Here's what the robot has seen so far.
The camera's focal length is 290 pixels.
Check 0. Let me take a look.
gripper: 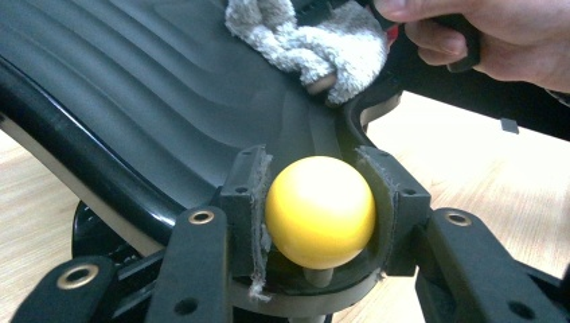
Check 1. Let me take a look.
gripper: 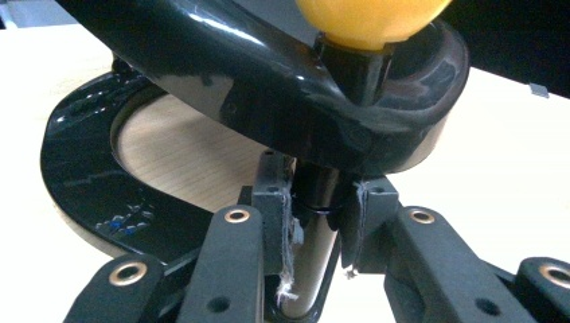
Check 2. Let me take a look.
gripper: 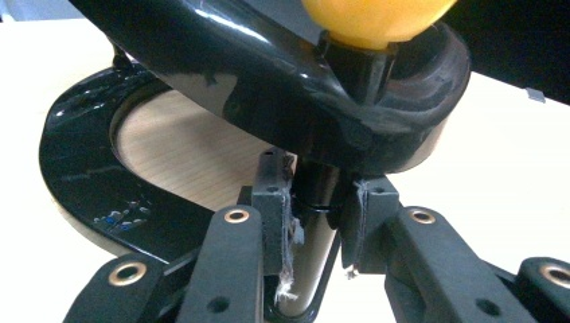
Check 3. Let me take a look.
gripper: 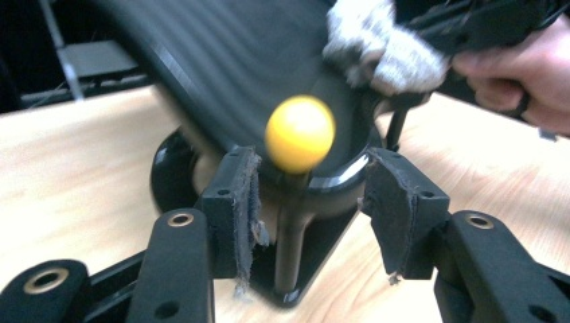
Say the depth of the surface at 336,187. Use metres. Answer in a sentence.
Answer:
Measured from the camera, the surface at 336,187 is 0.151 m away.
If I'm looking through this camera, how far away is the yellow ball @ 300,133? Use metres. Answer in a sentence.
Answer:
From where the picture was taken, the yellow ball @ 300,133 is about 0.122 m away.
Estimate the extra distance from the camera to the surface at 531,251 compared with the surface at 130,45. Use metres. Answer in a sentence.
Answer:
From the viewpoint, the surface at 531,251 is farther than the surface at 130,45 by approximately 0.108 m.
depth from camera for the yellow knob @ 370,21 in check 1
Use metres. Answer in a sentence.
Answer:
From where the picture was taken, the yellow knob @ 370,21 in check 1 is about 0.048 m away.
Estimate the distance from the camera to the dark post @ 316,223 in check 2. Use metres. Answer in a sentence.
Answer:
The range from the camera to the dark post @ 316,223 in check 2 is 0.090 m.
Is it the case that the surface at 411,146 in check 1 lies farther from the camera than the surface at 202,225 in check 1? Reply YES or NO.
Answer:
NO.
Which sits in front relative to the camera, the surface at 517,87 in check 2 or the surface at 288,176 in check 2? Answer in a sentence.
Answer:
Comparing the surface at 517,87 in check 2 with the surface at 288,176 in check 2, the nearer to the camera is the surface at 288,176 in check 2.
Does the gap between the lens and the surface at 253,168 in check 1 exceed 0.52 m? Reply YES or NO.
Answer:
NO.
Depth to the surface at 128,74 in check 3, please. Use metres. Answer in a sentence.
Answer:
The photo places the surface at 128,74 in check 3 at a depth of 1.984 m.
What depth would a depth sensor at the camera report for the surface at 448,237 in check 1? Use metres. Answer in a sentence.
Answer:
The distance between the lens and the surface at 448,237 in check 1 is 0.066 m.
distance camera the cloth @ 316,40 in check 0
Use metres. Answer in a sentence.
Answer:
The distance from the camera to the cloth @ 316,40 in check 0 is 0.192 m.
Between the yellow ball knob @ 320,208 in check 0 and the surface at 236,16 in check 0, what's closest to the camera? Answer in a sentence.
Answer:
Between the yellow ball knob @ 320,208 in check 0 and the surface at 236,16 in check 0, the one that comes first in depth is the yellow ball knob @ 320,208 in check 0.
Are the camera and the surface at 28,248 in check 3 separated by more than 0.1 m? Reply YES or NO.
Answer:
YES.
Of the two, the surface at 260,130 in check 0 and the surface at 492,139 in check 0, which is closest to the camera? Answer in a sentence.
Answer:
Between the surface at 260,130 in check 0 and the surface at 492,139 in check 0, the one closer to the camera is the surface at 260,130 in check 0.
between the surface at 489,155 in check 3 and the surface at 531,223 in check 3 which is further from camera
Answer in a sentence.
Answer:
Of the surface at 489,155 in check 3 and the surface at 531,223 in check 3, the more remote from the camera is the surface at 489,155 in check 3.
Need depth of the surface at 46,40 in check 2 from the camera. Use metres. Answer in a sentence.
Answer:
Along the camera's viewing axis, the surface at 46,40 in check 2 is 0.339 m out.
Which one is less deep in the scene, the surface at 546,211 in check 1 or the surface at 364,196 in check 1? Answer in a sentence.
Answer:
Between the surface at 546,211 in check 1 and the surface at 364,196 in check 1, the one that comes first in depth is the surface at 364,196 in check 1.
